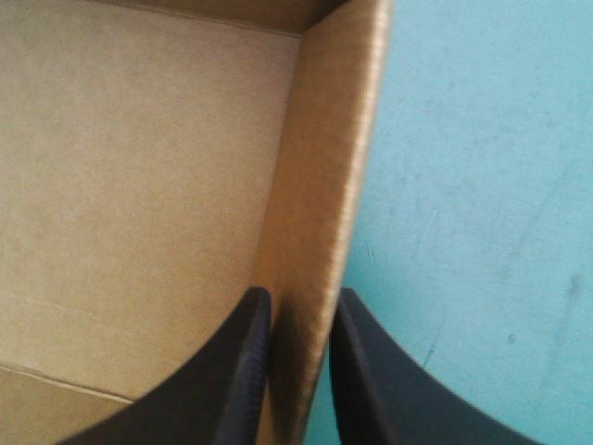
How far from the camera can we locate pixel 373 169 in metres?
0.22

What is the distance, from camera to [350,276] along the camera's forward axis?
216mm

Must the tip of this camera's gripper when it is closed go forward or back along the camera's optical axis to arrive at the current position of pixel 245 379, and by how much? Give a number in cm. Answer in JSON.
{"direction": "back", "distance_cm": 4.3}

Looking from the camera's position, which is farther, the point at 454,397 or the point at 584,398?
the point at 584,398

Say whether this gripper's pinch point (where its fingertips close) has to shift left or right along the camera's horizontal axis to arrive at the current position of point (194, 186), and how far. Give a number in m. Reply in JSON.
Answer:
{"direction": "left", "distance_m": 0.048}

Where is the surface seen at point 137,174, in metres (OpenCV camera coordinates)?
(-0.073, -0.012, 0.212)

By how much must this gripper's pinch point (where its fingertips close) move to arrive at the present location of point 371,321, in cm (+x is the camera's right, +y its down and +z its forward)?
(1.5, -0.6, -2.2)

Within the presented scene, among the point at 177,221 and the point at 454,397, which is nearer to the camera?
the point at 454,397

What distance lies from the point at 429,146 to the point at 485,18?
0.219ft

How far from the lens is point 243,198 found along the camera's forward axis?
207 mm

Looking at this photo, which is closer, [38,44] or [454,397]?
[454,397]

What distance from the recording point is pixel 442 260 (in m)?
0.21

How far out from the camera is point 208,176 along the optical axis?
0.21 metres

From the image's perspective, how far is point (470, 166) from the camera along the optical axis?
0.708 ft

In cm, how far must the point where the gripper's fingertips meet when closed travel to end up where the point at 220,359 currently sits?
4.2

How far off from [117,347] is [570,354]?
20.8cm

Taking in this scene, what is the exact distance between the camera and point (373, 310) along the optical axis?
215 mm

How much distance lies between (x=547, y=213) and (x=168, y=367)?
0.19m

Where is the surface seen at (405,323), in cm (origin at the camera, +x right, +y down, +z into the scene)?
(5.1, 5.7, 21.4)

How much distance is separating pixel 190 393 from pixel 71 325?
17.3 cm

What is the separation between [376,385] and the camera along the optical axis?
0.249 feet

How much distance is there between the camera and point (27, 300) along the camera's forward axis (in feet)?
0.71

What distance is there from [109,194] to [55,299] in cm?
5.9

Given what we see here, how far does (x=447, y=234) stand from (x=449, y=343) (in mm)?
50

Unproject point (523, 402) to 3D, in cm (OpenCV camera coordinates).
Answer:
(10.3, 9.1, 20.9)
